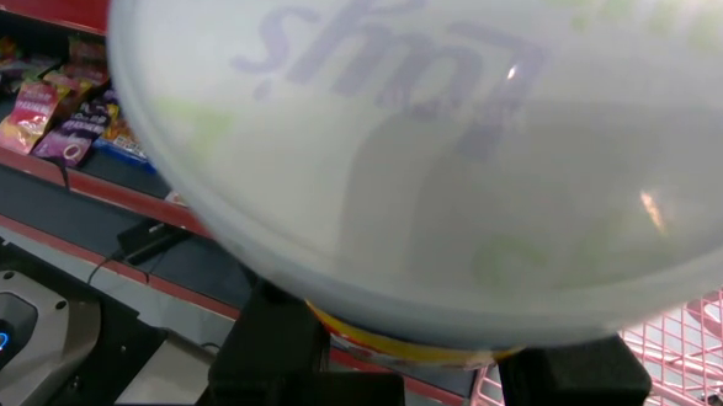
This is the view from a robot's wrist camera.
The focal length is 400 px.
how far away is pixel (17,80) from the camera in this shot
Answer in metres. Tell me briefly.

The depth of pixel (17,80) is 0.931 m.

Please compare pixel (110,170) and pixel (99,273) and say which is nearer to the camera. Answer in a sentence.

In this photo, of pixel (110,170) and pixel (99,273), the one closer to the camera is pixel (110,170).

the depth at pixel (46,351) in metres? Tell me briefly.

Measured from the camera, pixel (46,351) is 0.302 m away.

I'd like the distance from the camera to pixel (107,148). Answer in metres. Tell me briefly.

Pixel (107,148) sits 0.790 m from the camera.

i need the depth for pixel (40,390)
Answer in metres. Tell me briefly.

Pixel (40,390) has a depth from the camera of 0.286 m.

Find the distance between pixel (121,225) and the camera. Answer in metres. Tell me briefly.

Pixel (121,225) sits 1.159 m from the camera.

Please compute the straight-line distance between pixel (99,273) and pixel (17,80). Answer in metres. Answer in a sentence.

Pixel (17,80) lies at a distance from pixel (99,273) of about 0.545 m.

